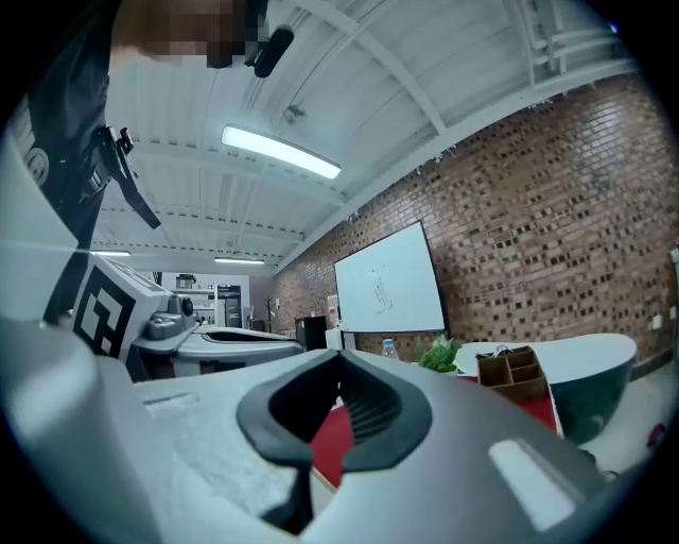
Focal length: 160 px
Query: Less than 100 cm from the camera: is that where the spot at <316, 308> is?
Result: No.
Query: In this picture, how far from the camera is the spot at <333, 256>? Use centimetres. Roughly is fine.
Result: 264 cm.
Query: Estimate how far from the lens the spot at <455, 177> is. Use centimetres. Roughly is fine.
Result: 122 cm.
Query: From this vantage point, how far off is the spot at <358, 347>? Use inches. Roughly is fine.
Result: 83 in.
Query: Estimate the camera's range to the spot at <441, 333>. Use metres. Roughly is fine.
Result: 1.28 m.
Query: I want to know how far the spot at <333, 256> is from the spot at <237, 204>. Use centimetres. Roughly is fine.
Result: 187 cm.
